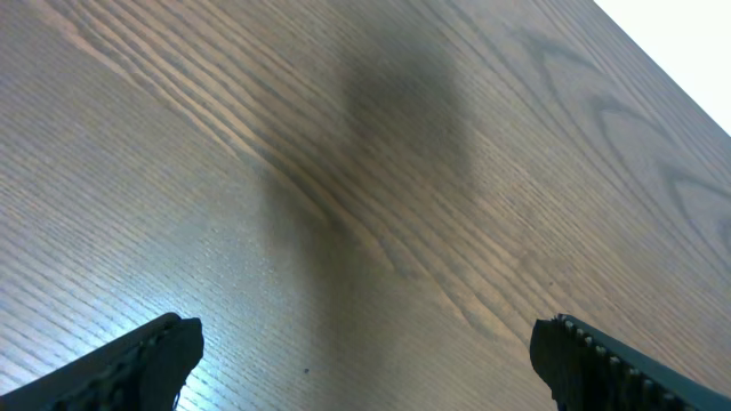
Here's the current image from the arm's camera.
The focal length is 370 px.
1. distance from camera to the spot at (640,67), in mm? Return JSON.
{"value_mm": 386}
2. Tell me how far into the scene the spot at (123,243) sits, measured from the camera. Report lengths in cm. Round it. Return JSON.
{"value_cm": 23}
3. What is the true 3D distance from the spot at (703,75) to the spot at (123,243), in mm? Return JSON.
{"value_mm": 546}
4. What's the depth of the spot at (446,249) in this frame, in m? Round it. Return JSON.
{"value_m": 0.29}
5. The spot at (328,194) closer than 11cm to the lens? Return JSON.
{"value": false}
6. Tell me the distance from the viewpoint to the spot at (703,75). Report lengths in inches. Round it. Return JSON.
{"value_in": 15}
